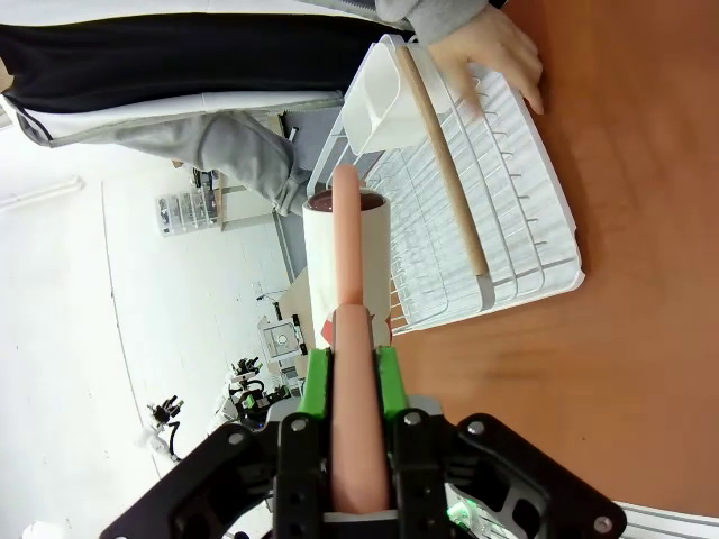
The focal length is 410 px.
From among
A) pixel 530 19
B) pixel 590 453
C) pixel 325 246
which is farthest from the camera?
pixel 590 453

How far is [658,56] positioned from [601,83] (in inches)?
2.83

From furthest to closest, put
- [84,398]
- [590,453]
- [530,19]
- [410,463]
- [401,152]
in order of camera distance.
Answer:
[84,398]
[401,152]
[590,453]
[530,19]
[410,463]

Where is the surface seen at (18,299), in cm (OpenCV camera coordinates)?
(-473.5, 31.2, 422.1)

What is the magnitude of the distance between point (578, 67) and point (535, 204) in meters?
0.161

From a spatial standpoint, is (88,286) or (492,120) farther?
(88,286)

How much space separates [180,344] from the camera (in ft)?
16.732

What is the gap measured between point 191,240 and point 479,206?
5.578 meters

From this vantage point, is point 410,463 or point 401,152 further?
point 401,152

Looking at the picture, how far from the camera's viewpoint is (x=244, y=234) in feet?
19.110

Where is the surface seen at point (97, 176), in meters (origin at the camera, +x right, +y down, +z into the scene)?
(-3.909, -1.486, 5.062)

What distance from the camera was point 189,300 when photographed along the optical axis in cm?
527.6

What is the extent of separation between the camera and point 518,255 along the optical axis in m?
0.474

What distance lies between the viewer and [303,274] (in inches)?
82.83

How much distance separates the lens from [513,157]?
1.436ft

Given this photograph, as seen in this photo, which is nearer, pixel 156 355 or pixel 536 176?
pixel 536 176

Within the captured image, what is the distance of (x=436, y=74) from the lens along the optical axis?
397 millimetres

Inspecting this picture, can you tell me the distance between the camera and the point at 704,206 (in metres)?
0.247

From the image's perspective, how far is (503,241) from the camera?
0.481m

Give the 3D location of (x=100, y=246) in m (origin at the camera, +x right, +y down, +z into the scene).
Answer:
(-3.626, -0.423, 4.893)

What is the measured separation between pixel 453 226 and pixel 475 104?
19.9 cm

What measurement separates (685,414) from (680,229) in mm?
177

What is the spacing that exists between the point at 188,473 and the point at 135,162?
6338 millimetres
